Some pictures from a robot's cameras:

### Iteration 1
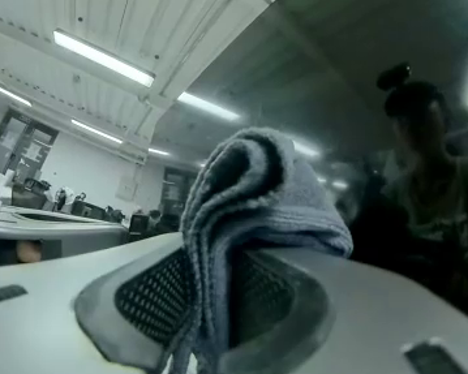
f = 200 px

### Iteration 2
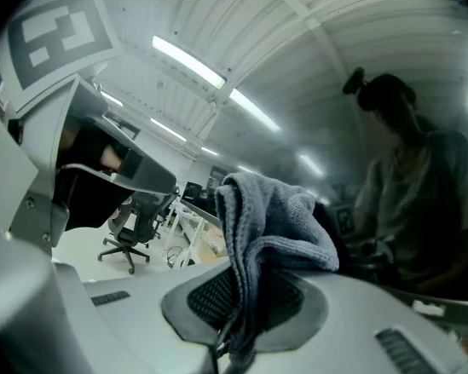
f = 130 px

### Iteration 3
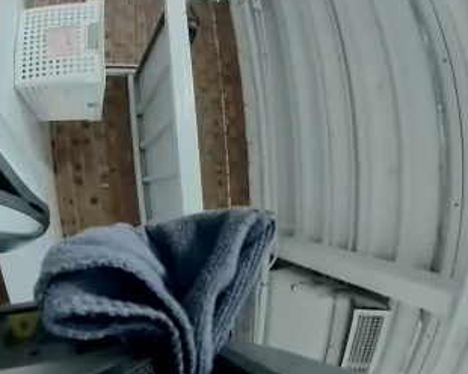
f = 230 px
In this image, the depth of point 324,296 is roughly 1.08 m.
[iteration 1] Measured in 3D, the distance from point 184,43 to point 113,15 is 0.84 m.
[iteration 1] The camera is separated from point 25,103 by 2.56 m.

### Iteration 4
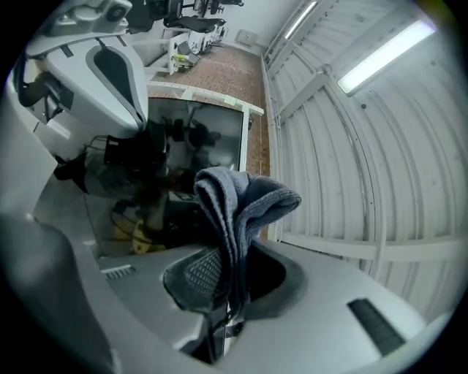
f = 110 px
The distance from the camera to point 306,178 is 1.32 m.

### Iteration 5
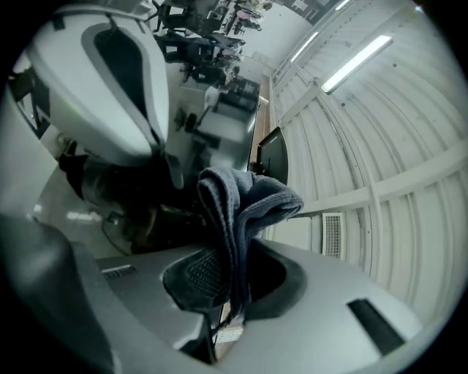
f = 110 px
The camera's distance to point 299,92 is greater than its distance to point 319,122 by 0.59 m.
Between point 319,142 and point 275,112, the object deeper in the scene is point 275,112.
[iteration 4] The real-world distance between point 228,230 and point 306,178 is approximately 1.55 m.
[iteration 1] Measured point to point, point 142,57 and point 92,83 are 1.28 m apart.
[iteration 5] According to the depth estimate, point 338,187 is 0.92 m from the camera.
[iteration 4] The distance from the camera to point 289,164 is 1.66 m.
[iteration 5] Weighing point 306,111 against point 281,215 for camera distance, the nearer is point 281,215.
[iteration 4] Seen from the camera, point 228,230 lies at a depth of 0.08 m.
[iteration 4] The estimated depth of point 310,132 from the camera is 1.32 m.
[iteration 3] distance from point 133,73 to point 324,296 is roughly 1.49 m
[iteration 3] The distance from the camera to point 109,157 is 1.02 m.
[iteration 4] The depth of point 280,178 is 1.38 m.
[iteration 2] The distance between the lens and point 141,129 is 4.03 m.
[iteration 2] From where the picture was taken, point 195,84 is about 1.99 m away.
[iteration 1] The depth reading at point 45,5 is 0.97 m.
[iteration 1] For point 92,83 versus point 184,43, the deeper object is point 92,83.
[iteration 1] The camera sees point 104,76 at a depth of 2.05 m.
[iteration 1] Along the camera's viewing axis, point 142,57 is 1.83 m out.
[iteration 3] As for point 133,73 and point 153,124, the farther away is point 133,73.
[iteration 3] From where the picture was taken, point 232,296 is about 0.08 m away.
